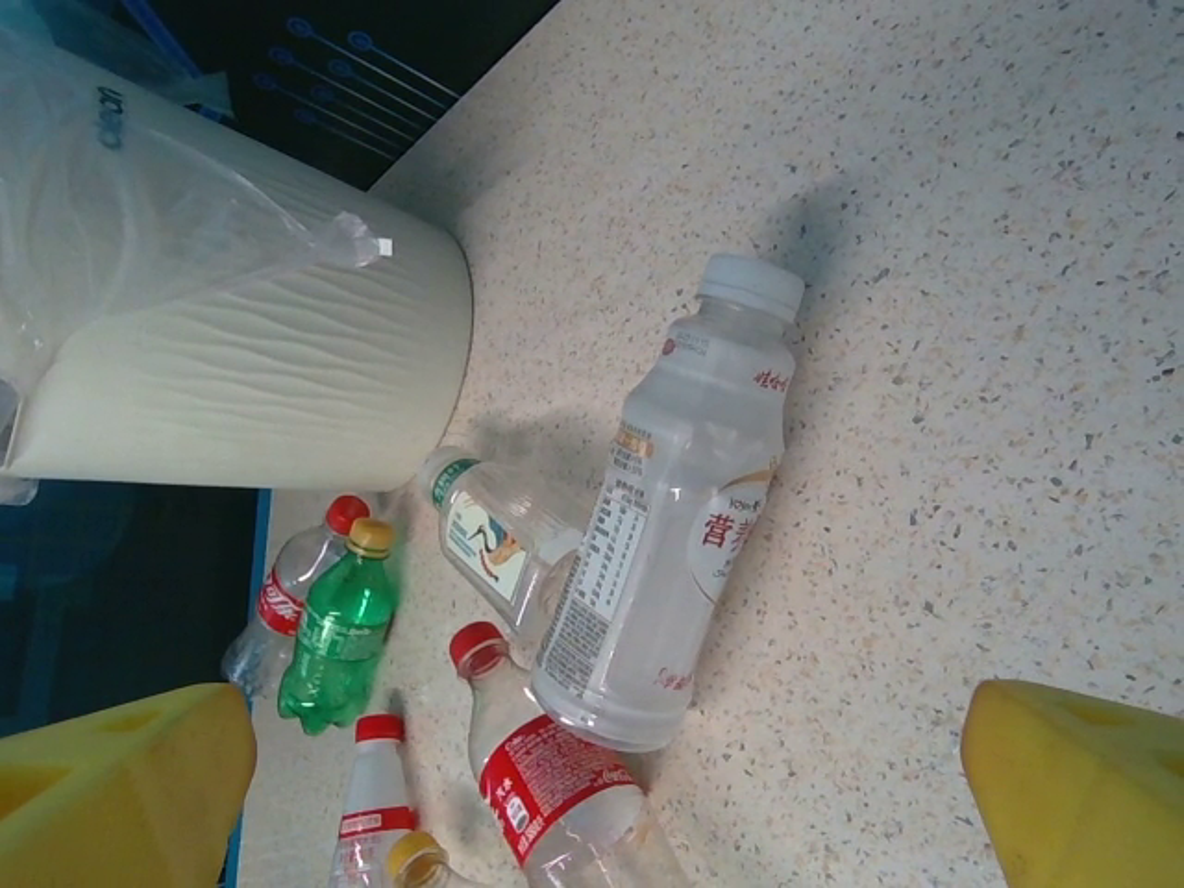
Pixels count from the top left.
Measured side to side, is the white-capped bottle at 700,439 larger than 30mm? Yes
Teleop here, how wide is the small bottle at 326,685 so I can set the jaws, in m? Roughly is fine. 0.06m
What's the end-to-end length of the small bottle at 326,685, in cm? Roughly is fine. 17cm
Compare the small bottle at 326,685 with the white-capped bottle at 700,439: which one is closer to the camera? The white-capped bottle
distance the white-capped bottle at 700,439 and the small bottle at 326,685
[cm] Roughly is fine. 39cm
